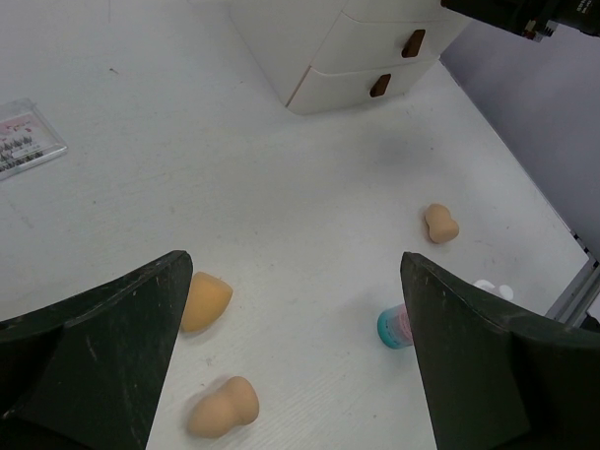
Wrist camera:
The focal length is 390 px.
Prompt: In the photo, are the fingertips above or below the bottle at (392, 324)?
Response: above

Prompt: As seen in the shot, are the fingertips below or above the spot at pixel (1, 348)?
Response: above

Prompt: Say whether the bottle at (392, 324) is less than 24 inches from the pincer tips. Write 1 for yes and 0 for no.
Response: 1

